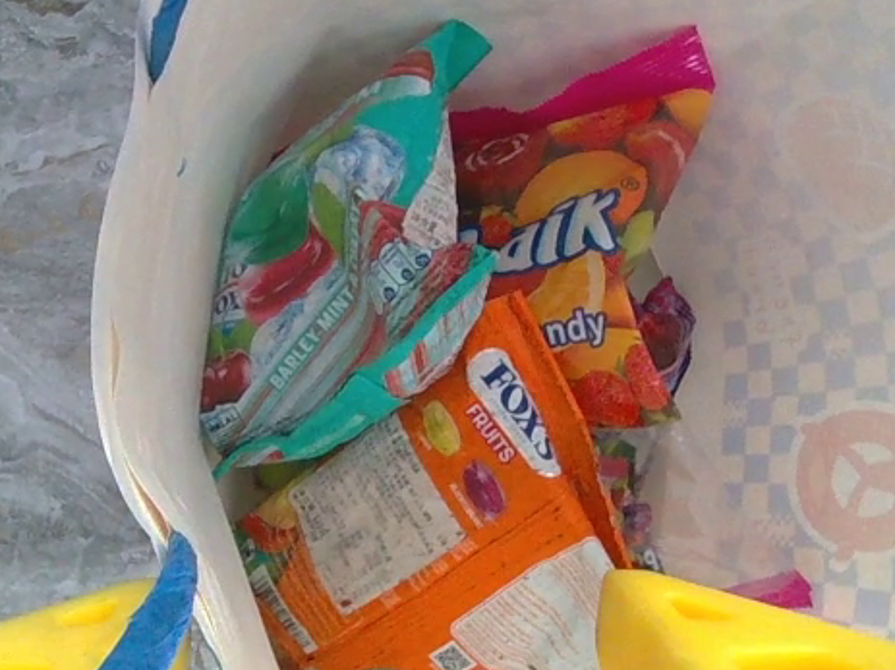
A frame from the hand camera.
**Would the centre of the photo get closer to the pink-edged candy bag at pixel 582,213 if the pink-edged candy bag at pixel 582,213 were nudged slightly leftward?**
yes

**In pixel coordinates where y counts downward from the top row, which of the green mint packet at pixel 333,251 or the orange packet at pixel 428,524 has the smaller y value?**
the green mint packet

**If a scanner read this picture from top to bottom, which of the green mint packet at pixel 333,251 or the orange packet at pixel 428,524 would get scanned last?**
the orange packet

